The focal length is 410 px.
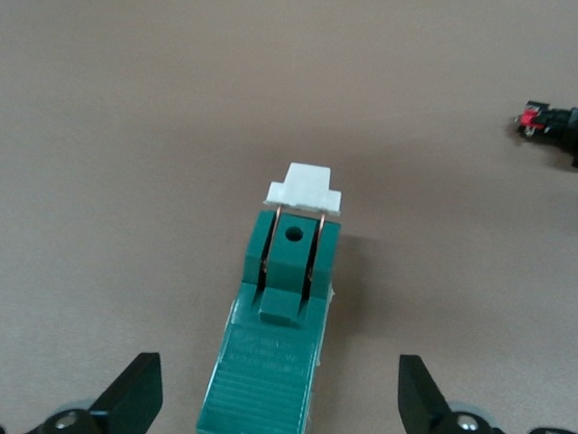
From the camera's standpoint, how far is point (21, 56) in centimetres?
35.5

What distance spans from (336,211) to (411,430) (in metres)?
0.104

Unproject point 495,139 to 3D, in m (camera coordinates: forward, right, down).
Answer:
(0.304, 0.158, -0.059)

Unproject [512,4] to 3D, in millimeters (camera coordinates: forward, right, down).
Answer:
(434, 246, -234)

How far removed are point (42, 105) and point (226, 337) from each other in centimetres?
25.4

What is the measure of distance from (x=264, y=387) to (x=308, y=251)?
0.203 feet

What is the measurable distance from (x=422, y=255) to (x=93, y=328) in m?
0.188

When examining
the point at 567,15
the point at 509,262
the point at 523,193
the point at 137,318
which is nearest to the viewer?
the point at 137,318

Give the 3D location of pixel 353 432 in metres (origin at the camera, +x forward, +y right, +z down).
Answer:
(0.183, 0.030, 0.100)

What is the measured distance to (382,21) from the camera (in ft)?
1.329

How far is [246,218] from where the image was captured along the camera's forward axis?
10.08 inches

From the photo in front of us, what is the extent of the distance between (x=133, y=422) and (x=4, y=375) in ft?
0.368

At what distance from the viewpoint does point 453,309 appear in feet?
0.722

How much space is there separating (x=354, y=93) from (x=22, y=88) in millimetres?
266

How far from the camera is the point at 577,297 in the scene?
0.225 meters

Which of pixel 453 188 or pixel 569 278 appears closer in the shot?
pixel 569 278

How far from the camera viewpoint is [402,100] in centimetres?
33.0

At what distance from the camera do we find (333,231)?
0.639 feet

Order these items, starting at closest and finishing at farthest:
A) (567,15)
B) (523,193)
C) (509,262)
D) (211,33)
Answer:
(509,262), (523,193), (211,33), (567,15)

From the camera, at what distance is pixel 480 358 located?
204 mm

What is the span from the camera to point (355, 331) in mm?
212

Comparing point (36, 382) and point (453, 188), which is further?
point (453, 188)

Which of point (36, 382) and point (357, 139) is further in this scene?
point (357, 139)
